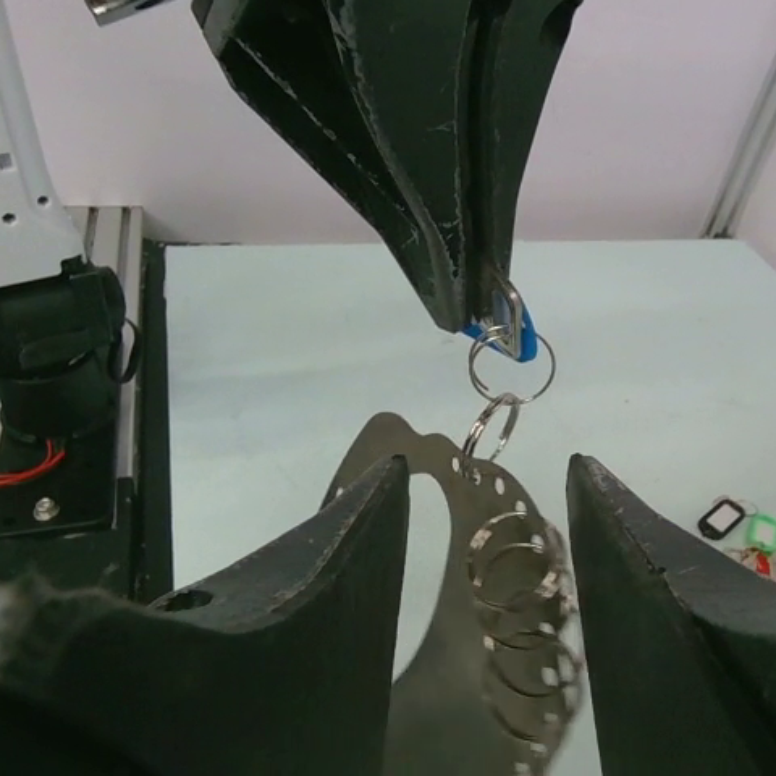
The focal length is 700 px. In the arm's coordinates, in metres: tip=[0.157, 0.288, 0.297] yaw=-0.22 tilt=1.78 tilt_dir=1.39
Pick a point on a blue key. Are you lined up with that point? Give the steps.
Blue key: pixel (522, 340)
Spot straight below the gripper: below the picture
Gap right in the picture: about 0.005 m
Gap up in the picture: about 0.021 m
Picture right, in the arm's axes = (cos(yaw), sin(yaw)) = (cos(-0.22), sin(-0.22)) = (0.976, -0.218)
Picture up, in the arm's axes = (-sin(yaw), cos(yaw)) = (0.218, 0.976)
Move = gap right * picture right + gap up * picture up = 0.005 * (0.976, -0.218) + 0.021 * (0.218, 0.976) = (0.009, 0.019) m
New position = tip + move = (0.157, 0.288) + (0.009, 0.019) = (0.166, 0.307) m
Distance to move = sqrt(0.009^2 + 0.019^2) = 0.021 m
Lined up (within 0.02 m)? 0.021 >= 0.02, so no
